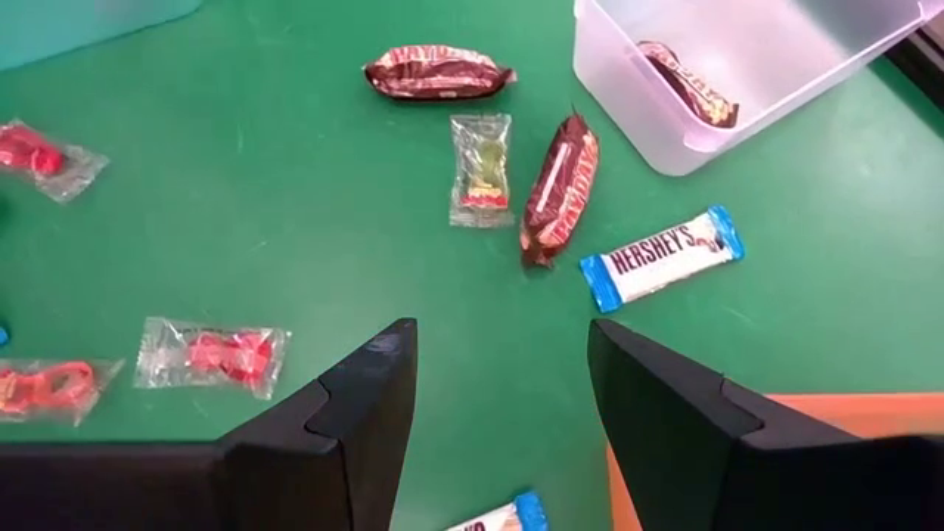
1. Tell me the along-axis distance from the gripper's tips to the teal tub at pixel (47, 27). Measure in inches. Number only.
9.4
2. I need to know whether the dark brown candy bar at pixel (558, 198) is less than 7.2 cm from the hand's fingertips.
No
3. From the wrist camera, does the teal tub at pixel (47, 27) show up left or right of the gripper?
left
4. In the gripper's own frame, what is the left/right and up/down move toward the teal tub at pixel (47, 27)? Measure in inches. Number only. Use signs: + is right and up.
-10.9, 3.5
